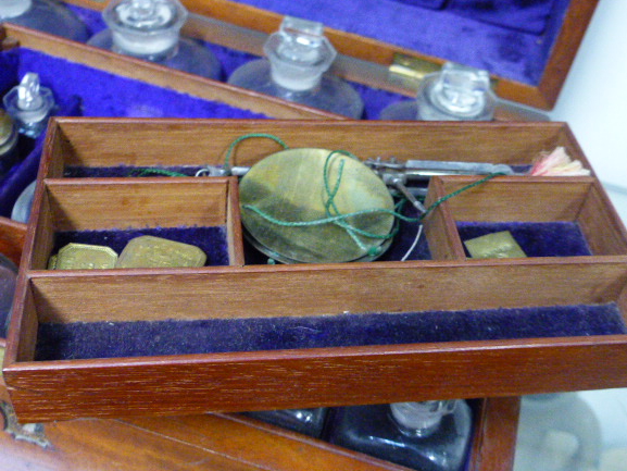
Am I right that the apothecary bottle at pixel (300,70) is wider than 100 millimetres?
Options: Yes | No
No
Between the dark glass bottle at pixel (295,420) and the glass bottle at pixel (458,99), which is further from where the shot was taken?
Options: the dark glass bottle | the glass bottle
the glass bottle
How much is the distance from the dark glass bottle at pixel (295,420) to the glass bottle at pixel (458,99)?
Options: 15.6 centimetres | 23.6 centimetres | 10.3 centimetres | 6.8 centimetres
15.6 centimetres
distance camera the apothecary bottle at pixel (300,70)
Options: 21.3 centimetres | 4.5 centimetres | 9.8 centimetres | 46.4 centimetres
46.4 centimetres
